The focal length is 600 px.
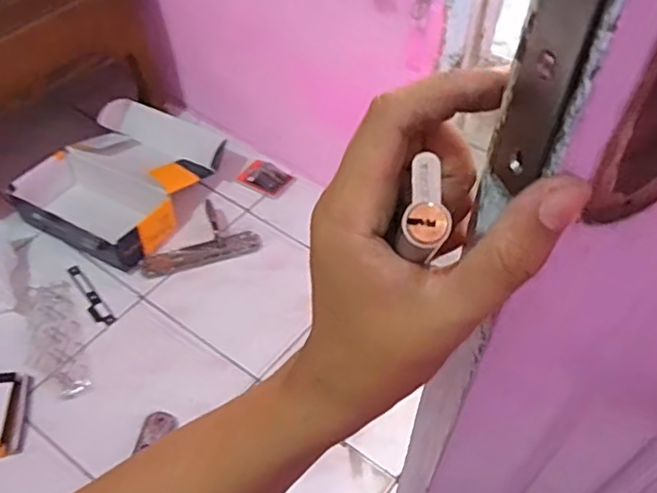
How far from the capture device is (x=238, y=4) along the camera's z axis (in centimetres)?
130.8

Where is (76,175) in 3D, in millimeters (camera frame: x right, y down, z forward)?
(-551, -145, 1356)

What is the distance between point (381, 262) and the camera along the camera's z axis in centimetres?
21.7

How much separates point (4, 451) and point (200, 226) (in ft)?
1.849

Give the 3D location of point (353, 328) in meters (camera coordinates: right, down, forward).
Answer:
(0.010, 0.032, 0.228)

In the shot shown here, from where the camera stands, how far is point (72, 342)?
43.93 inches

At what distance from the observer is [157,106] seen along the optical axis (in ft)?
5.102

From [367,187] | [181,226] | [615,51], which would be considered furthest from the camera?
[181,226]

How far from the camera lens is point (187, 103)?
1.565 m

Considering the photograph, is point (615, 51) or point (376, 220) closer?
point (615, 51)

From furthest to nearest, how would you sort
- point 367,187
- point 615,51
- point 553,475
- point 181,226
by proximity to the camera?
point 181,226, point 553,475, point 367,187, point 615,51

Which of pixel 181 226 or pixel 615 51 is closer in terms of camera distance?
pixel 615 51

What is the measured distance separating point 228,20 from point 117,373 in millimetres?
767

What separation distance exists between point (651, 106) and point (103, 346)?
108.8 centimetres

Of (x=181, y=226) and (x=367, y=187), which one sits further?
(x=181, y=226)

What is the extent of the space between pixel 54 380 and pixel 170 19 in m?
0.844

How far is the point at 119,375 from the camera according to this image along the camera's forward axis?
3.611 ft

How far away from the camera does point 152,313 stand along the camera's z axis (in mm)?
1166

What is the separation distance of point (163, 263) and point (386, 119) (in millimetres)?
1100

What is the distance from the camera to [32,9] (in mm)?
1227

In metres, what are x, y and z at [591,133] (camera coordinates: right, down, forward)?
(0.078, -0.032, 0.186)

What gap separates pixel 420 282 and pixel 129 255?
1113mm

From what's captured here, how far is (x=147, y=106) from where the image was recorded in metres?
1.494
